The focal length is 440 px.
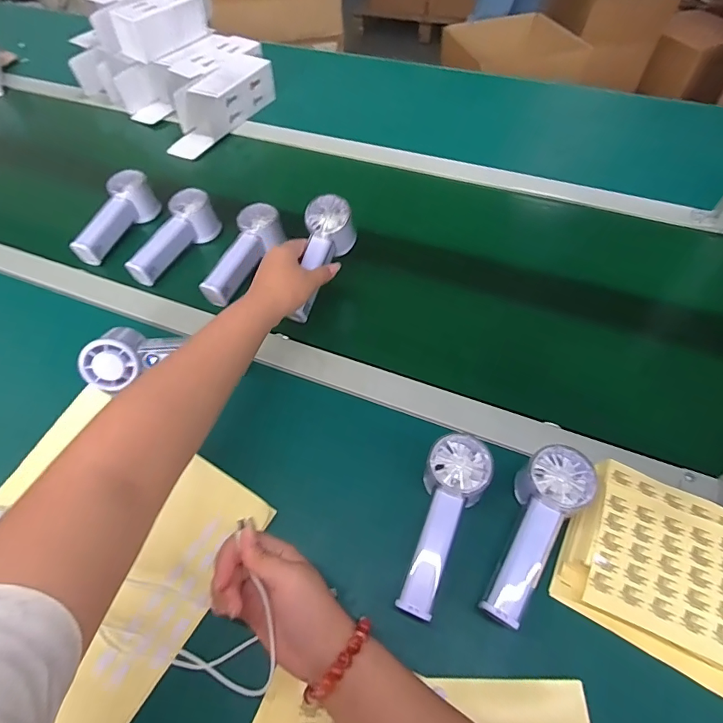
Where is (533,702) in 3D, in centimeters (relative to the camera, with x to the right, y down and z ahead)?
(13.1, 26.1, 33.6)

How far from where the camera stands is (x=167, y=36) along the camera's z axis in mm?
861

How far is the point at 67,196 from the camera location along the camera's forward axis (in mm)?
1265

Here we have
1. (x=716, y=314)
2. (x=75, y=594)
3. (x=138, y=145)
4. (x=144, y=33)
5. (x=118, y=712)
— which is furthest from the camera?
(x=138, y=145)

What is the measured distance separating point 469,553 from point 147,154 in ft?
3.539

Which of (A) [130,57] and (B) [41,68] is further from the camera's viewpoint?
(B) [41,68]

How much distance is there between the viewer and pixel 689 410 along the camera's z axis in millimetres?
665

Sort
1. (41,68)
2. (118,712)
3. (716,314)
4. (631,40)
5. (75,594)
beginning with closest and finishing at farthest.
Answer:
(75,594) → (118,712) → (716,314) → (41,68) → (631,40)

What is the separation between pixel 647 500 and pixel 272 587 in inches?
12.90

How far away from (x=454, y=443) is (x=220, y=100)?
74.0 centimetres

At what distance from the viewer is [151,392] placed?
33.5 centimetres

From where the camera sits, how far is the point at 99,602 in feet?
0.897

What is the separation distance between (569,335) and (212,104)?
2.681 feet

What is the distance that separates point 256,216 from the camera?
23.67 inches

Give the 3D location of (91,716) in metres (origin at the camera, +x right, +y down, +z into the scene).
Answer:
(-0.205, 0.270, 0.333)

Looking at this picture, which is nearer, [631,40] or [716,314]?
[716,314]

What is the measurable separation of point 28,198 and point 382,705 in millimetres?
1446

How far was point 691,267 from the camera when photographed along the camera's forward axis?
0.714 metres

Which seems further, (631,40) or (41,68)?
(631,40)

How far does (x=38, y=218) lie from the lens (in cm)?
123.2

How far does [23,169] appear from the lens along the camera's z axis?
114.7 centimetres

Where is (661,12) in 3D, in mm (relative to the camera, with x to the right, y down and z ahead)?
(1276, -1484, 1867)

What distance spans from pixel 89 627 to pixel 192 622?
122mm
